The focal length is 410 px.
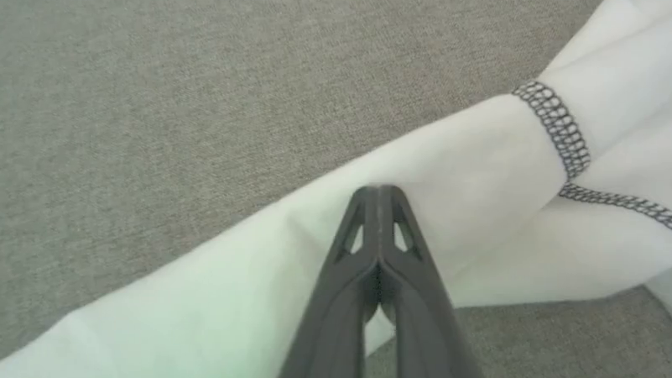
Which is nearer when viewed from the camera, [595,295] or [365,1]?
[595,295]

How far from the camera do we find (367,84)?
0.155 metres

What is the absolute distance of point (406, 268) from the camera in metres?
0.075

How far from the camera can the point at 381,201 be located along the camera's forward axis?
0.095m

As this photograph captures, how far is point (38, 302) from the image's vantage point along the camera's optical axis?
0.145 metres

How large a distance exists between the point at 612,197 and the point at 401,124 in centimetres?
7.2

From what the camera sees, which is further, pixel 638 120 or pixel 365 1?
pixel 365 1

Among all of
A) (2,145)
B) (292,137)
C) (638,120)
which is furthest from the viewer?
(2,145)

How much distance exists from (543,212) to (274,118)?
98 mm

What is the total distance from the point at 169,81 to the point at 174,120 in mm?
20

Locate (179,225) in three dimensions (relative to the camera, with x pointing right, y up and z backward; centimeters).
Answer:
(-5.1, -1.2, -14.5)

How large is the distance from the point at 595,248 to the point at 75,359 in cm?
14.5

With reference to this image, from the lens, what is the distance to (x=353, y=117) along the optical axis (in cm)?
15.0

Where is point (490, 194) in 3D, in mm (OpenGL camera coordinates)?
(41, -2, -107)

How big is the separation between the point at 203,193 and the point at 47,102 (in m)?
0.086

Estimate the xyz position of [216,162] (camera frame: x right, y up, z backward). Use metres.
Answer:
(-0.042, 0.009, -0.152)

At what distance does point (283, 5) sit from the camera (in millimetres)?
180

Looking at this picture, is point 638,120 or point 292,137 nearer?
point 638,120

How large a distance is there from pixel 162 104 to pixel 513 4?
150mm

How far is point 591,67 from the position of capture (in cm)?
9.9

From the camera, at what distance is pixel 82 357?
4.91 inches

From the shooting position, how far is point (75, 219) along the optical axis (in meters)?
0.153

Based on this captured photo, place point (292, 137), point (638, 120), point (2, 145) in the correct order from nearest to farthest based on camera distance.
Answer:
point (638, 120) → point (292, 137) → point (2, 145)
